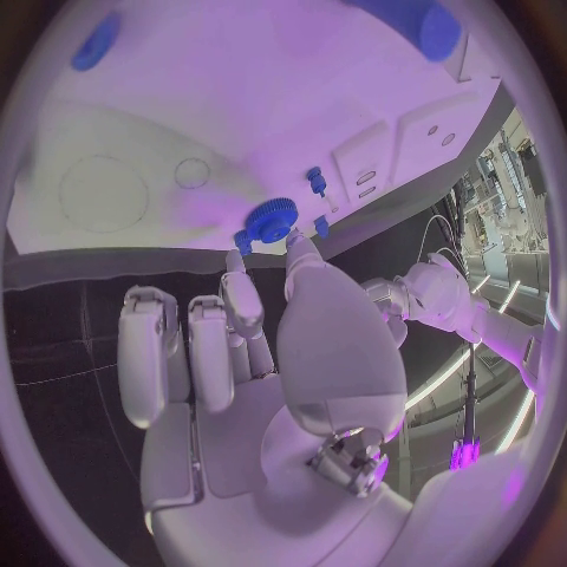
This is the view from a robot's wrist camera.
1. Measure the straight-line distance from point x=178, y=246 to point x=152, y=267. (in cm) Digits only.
5.7
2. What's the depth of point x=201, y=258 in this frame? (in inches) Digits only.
8.1
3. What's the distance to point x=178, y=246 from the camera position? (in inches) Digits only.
6.0
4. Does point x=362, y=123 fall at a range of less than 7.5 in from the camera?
Yes
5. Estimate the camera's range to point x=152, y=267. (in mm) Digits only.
167
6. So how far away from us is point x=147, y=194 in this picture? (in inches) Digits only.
3.1
